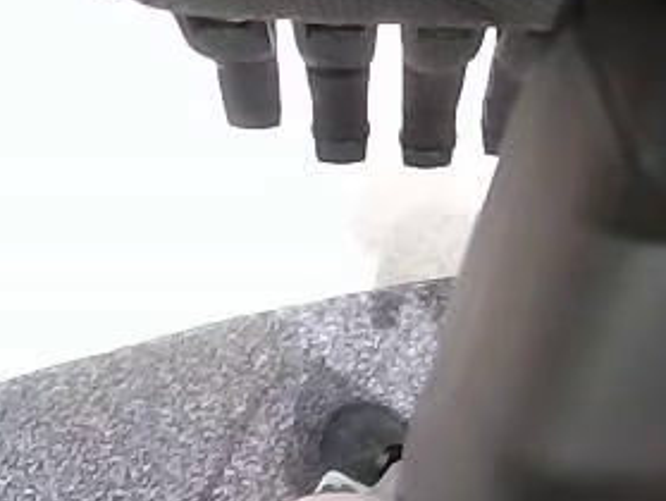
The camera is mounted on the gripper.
farther from viewpoint the spot at pixel column 368, row 339 vs the spot at pixel column 354, row 91: spot at pixel column 368, row 339
the spot at pixel column 311, row 246 z-depth (millimeters): 543
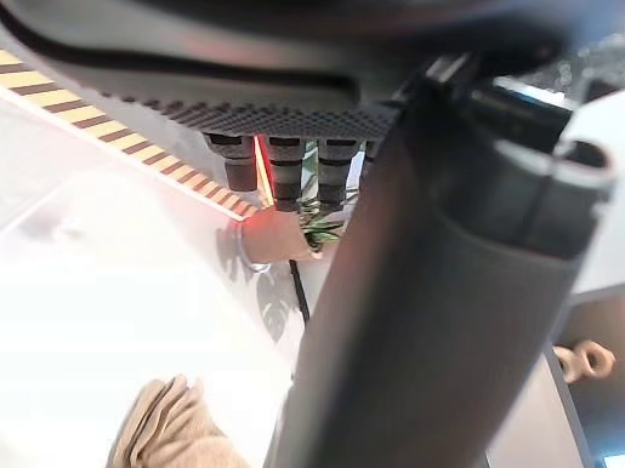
farther from viewpoint the spot at pixel column 33, row 158 vs the spot at pixel column 442, row 119: spot at pixel column 33, row 158
the spot at pixel column 425, row 107 z-depth (millimeters): 63
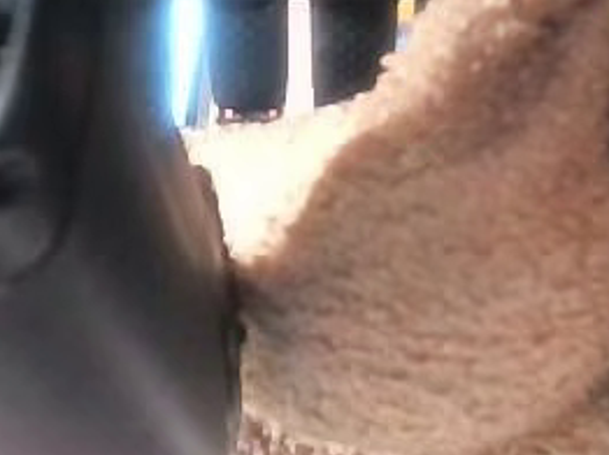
the spot at pixel column 387, row 268 z-depth (millimeters): 90
